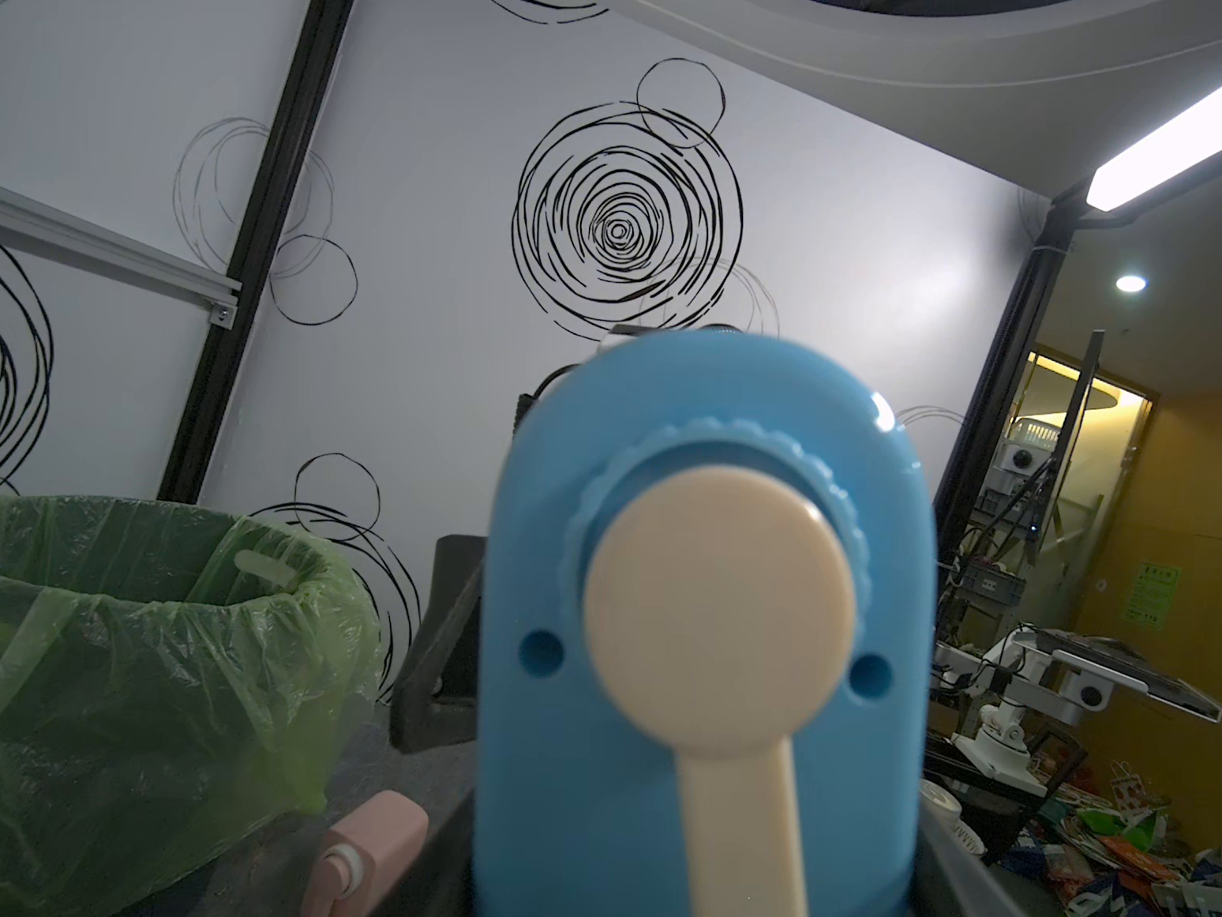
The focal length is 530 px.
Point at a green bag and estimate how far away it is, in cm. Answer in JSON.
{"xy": [97, 682], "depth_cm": 27.2}
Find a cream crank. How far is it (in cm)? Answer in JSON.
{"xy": [718, 623], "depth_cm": 5.4}
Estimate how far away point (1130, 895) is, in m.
2.252
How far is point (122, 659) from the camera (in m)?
0.279
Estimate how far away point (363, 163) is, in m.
0.733
